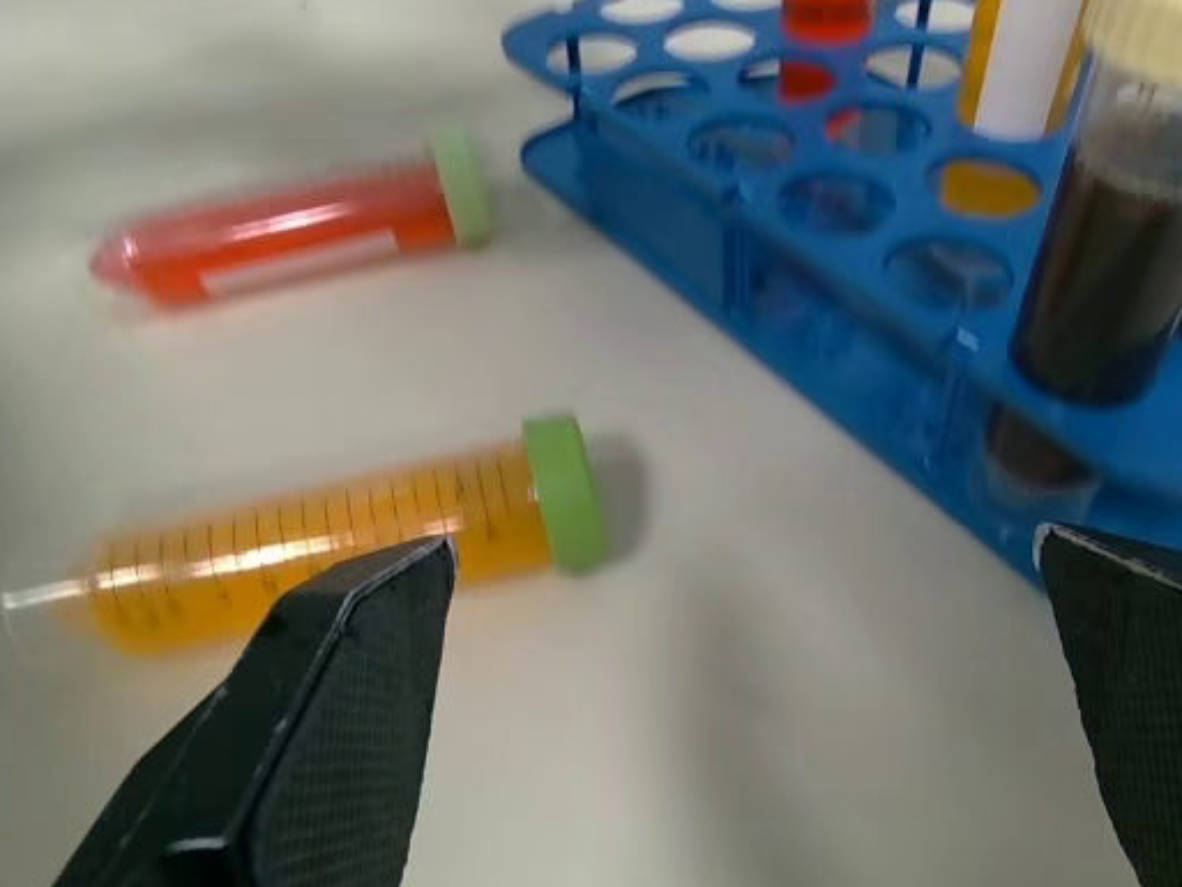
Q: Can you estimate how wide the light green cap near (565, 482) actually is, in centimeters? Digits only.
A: 1.2
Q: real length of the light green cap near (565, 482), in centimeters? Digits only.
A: 3.3
